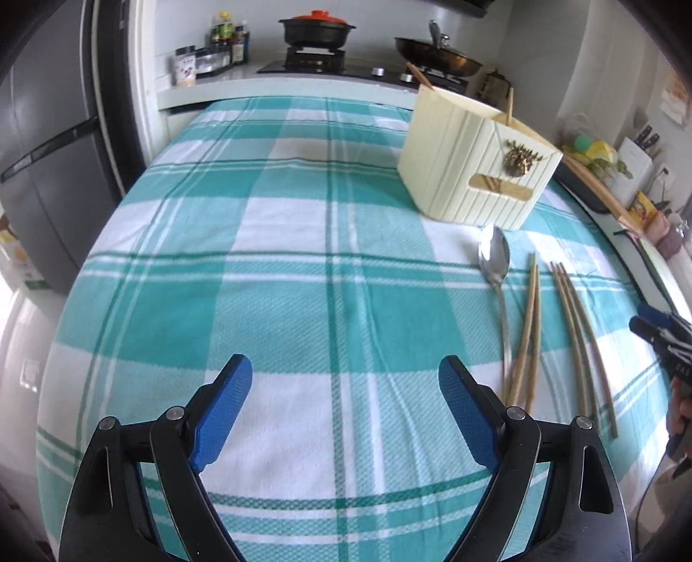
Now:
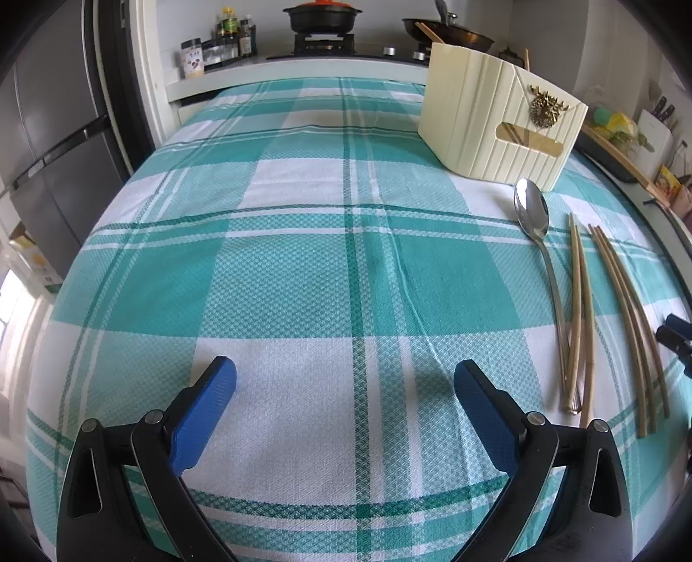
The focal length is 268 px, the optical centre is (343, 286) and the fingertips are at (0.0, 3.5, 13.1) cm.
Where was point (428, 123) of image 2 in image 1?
[406, 167]
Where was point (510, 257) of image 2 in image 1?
[467, 302]
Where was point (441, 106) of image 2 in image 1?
[420, 153]
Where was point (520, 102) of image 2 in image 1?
[495, 155]
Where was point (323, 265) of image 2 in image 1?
[308, 310]
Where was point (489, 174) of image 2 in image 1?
[459, 217]
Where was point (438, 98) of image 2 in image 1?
[418, 145]
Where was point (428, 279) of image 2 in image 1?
[393, 324]
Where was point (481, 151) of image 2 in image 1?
[453, 198]
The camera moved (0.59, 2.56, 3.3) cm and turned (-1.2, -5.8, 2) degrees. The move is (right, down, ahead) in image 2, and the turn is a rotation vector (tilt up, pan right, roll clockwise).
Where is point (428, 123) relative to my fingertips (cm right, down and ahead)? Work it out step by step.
In image 1: (406, 167)
Lens distortion: too large to triangulate
Estimated depth ~ 25.0 cm
Right of the camera ~ 9.5 cm
Down from the camera ~ -18.3 cm
From the fingertips = (right, down, depth) - fingertips = (9.5, -18.3, 25.0) - (0.0, 3.5, 13.1) = (9.5, -21.8, 11.9) cm
Is that point where the fingertips would close? no
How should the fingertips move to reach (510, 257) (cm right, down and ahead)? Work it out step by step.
In image 1: (467, 302)
Lens distortion: too large to triangulate
Estimated depth ~ 16.4 cm
Right of the camera ~ 12.0 cm
Down from the camera ~ -2.1 cm
From the fingertips = (right, down, depth) - fingertips = (12.0, -2.1, 16.4) - (0.0, 3.5, 13.1) = (12.0, -5.6, 3.3) cm
Is that point where the fingertips would close? no
